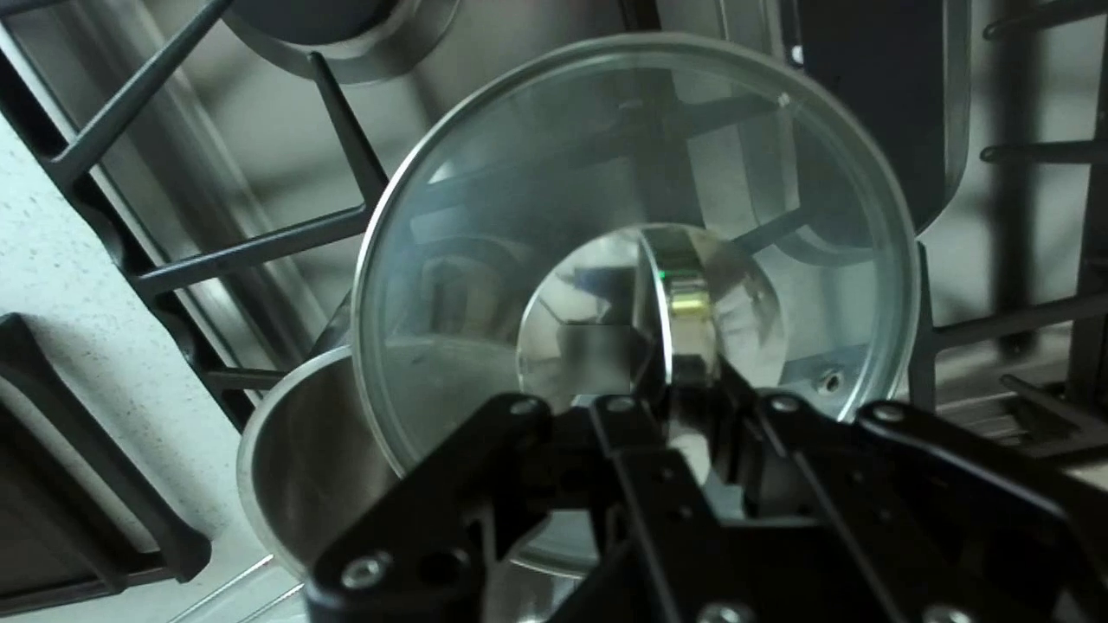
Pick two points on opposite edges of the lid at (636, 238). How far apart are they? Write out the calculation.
True span: about 16.3 cm
Opposite edges: (357, 273), (904, 205)
Apparent span = sqrt((904 - 357)^2 + (273 - 205)^2) = 551 px
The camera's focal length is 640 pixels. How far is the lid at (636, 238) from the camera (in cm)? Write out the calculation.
Depth = focal length * true span / apparent span = 640 * 16.3 / 551 = 18.9 cm
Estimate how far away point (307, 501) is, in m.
0.276
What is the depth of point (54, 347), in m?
0.392
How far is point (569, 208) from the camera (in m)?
0.191
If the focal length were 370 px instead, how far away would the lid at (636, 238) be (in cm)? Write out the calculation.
Depth = focal length * true span / apparent span = 370 * 16.3 / 551 = 10.9 cm
